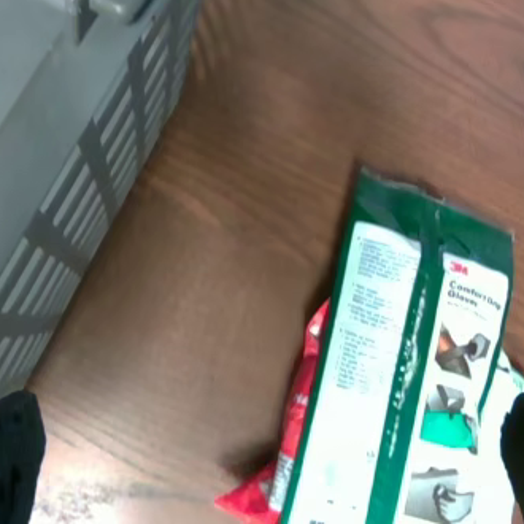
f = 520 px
What horizontal-and-vertical displacement aligns the gripper with the packet near column 386, row 469? Use centimetres. Answer: right: 8 centimetres; down: 20 centimetres
how far forward along the approach axis is the packet near column 386, row 469 relative to the finger tips
Use centimetres. Answer: 16 centimetres
